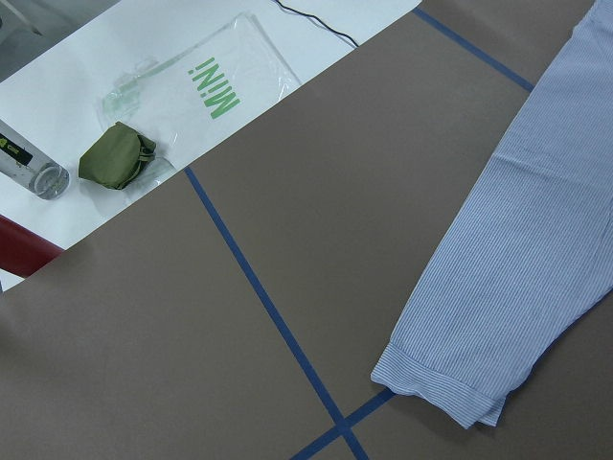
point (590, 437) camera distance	36.9 centimeters
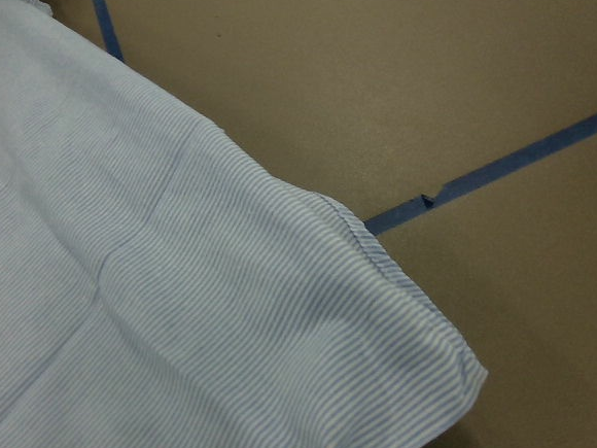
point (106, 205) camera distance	24.4 centimeters
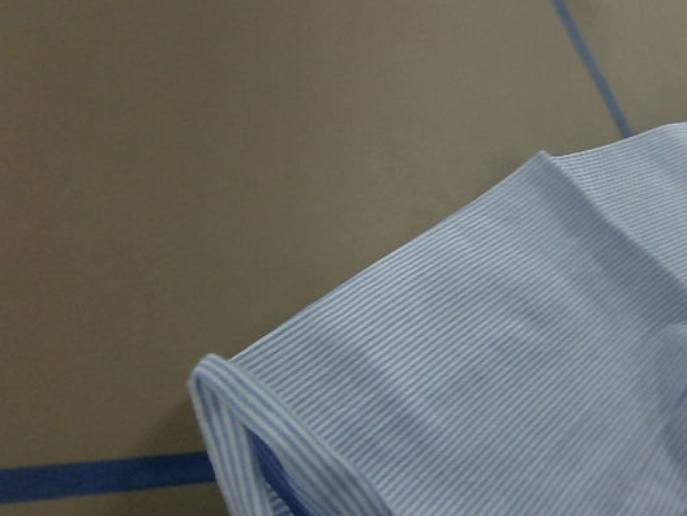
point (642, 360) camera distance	27.6 centimeters
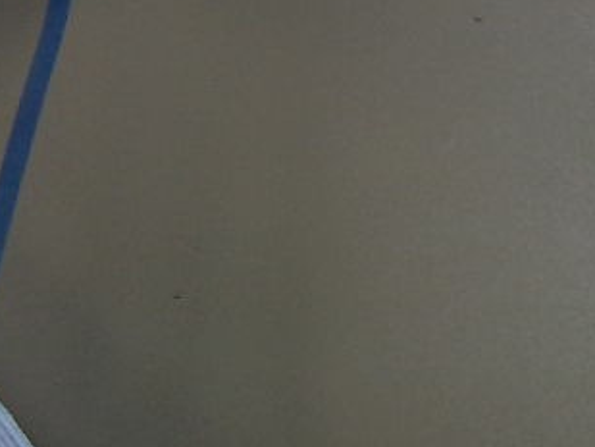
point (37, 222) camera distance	36.0 centimeters
